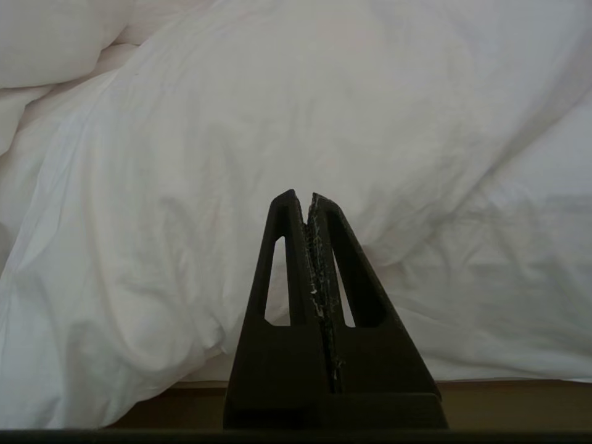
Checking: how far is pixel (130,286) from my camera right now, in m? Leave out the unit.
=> 0.270
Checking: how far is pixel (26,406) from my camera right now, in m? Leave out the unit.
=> 0.253
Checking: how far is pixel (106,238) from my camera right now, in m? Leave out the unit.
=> 0.277
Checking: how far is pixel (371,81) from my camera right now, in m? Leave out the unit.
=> 0.322
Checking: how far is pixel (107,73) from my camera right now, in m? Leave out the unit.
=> 0.405
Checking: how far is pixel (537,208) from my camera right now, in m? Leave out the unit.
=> 0.347
